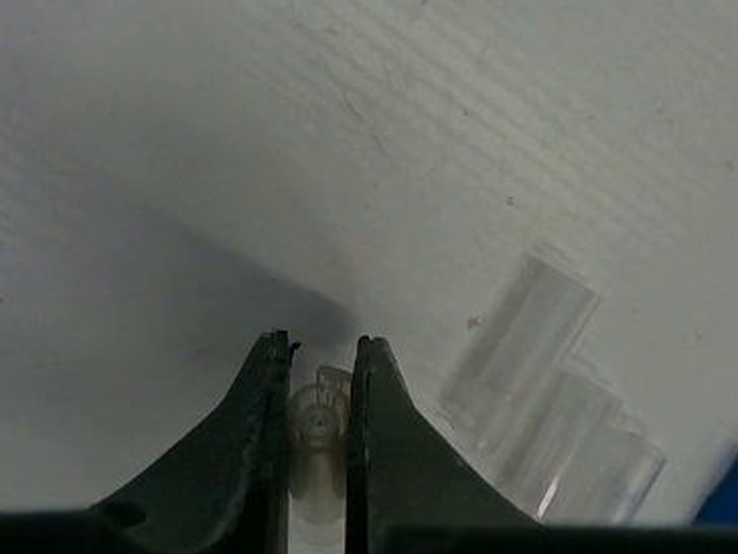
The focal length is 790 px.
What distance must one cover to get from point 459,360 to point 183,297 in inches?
2.26

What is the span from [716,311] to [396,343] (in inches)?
2.89

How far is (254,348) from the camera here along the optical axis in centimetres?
14.0

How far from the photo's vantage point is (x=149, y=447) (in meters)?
0.16

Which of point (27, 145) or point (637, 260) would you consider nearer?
point (27, 145)

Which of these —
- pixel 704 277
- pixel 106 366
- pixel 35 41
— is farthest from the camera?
pixel 704 277

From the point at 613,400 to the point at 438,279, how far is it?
0.05m

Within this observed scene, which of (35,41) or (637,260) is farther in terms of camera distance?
(637,260)

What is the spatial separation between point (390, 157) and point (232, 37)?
36 millimetres

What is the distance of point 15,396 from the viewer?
0.15 meters

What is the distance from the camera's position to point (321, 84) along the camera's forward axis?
0.14 metres

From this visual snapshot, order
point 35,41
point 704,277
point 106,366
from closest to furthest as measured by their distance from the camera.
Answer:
point 35,41 → point 106,366 → point 704,277

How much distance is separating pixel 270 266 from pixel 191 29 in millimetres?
46

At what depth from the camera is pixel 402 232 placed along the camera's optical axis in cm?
15.4

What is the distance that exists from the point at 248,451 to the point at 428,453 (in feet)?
0.07

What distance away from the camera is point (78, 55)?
133 mm

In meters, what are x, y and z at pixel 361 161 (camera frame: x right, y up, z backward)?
(-0.001, 0.022, -0.148)

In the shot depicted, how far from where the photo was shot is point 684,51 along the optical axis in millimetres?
154

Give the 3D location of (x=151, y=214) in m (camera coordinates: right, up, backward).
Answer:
(-0.040, 0.012, -0.144)

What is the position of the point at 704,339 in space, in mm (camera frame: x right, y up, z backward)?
(75, -14, -177)

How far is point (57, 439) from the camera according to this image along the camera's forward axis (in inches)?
6.05

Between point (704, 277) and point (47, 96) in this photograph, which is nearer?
point (47, 96)

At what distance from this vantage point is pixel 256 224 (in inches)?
5.84
